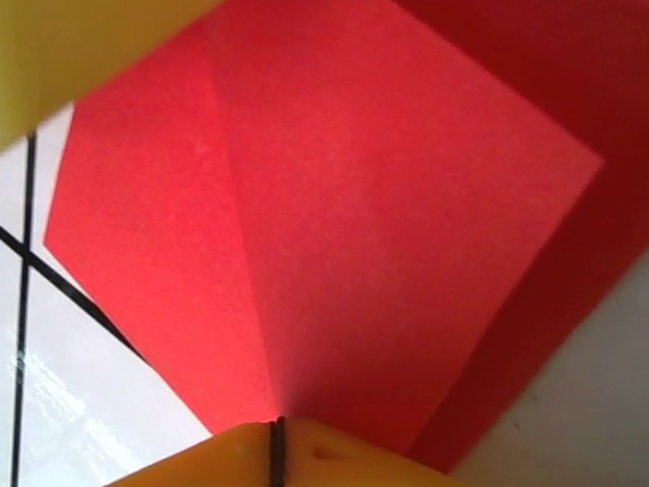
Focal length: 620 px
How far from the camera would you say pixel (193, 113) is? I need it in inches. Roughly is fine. 4 inches
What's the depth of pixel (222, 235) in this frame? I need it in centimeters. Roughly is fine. 11 centimeters
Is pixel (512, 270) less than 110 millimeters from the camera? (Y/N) Y
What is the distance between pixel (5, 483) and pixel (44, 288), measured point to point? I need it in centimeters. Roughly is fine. 8 centimeters
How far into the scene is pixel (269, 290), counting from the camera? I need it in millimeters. 102 millimeters
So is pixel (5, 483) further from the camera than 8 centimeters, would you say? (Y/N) Y
